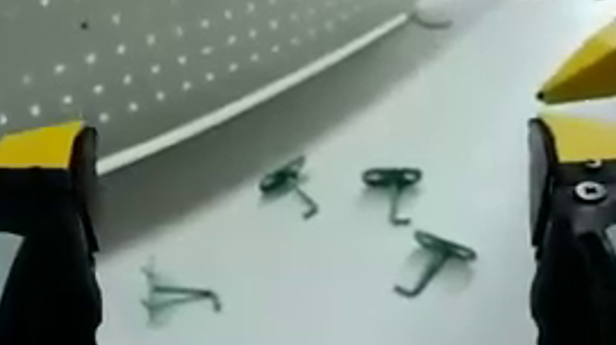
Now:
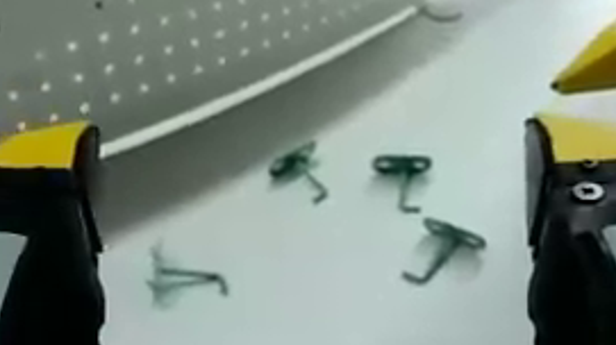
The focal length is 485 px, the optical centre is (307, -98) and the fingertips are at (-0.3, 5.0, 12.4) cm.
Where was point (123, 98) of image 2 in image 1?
[112, 118]
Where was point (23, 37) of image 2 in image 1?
[11, 61]
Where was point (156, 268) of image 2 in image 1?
[150, 286]
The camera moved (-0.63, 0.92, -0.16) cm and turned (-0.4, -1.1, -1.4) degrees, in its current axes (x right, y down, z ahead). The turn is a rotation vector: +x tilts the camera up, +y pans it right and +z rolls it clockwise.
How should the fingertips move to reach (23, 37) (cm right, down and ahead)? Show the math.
In image 1: (11, 61)
Lens distortion: too large to triangulate
Depth: about 27.2 cm
Right of the camera: about -18.7 cm
Down from the camera: about 9.0 cm
Offset = (right, down, depth) - fingertips = (-18.7, 9.0, 27.2) - (-0.3, 5.0, 12.4) = (-18.4, 4.0, 14.8) cm
If I closed now, would that point be between the fingertips? no
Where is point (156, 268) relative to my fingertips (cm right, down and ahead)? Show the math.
In image 1: (150, 286)
Lens distortion: too large to triangulate
Depth: about 21.8 cm
Right of the camera: about -9.0 cm
Down from the camera: about 22.0 cm
Offset = (right, down, depth) - fingertips = (-9.0, 22.0, 21.8) - (-0.3, 5.0, 12.4) = (-8.7, 17.0, 9.4) cm
If I closed now, would that point be between the fingertips? no
